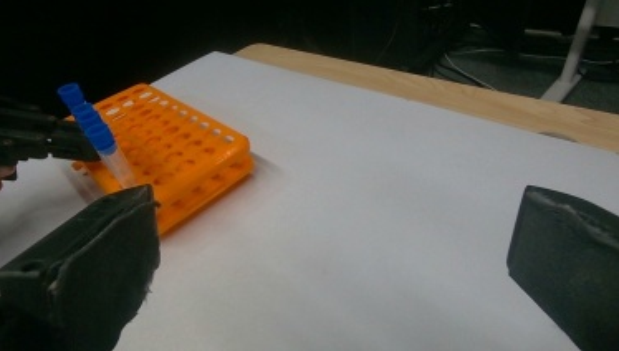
the spot at pixel <224, 88> ↔ the white table @ <376, 229> distance: 35.0 cm
closer one (the spot at pixel <179, 232>, the spot at pixel <169, 30>): the spot at pixel <179, 232>
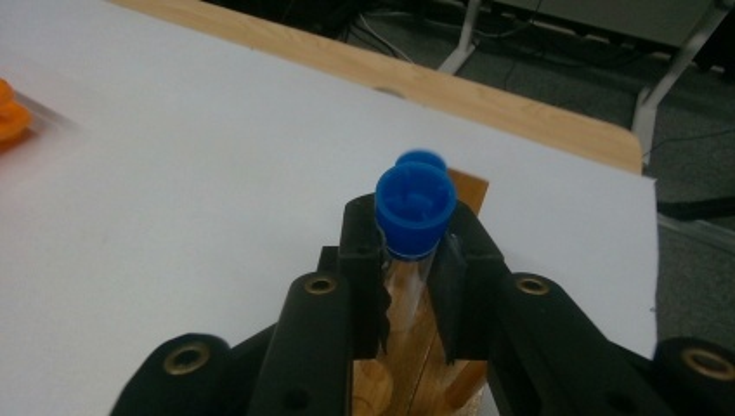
the blue-capped test tube @ <415, 208> ↔ the spot at pixel <155, 321> distance: 18.9 cm
closer one (the spot at pixel <479, 288>, the spot at pixel <550, 198>): the spot at pixel <479, 288>
